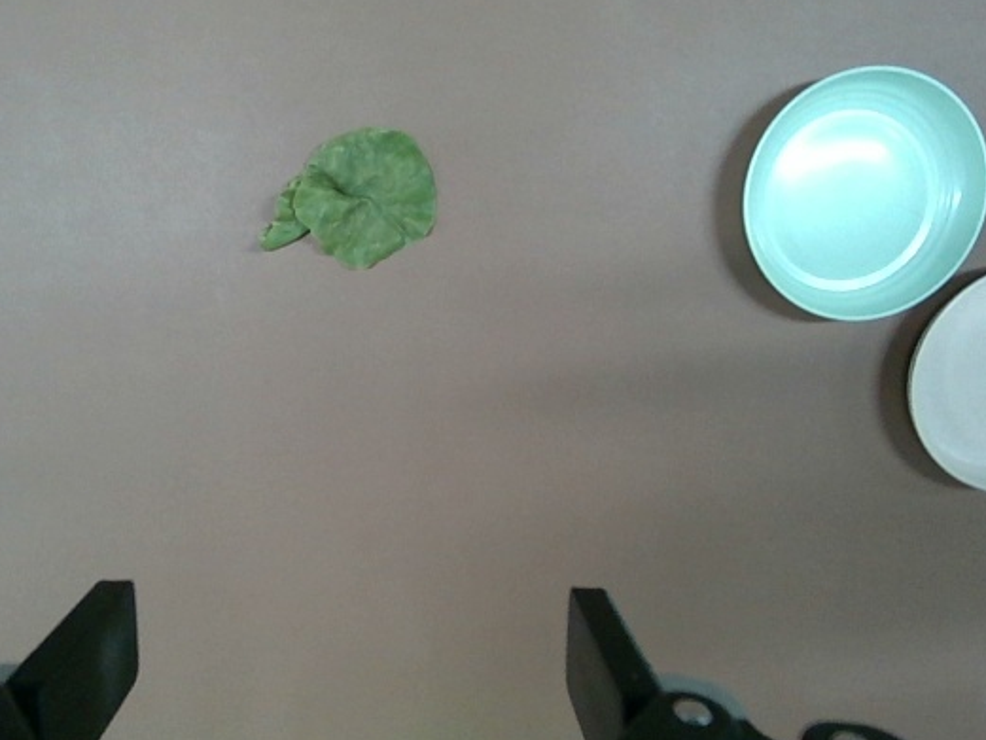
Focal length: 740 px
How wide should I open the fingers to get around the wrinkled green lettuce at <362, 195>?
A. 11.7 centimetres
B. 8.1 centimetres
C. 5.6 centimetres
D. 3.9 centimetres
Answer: A
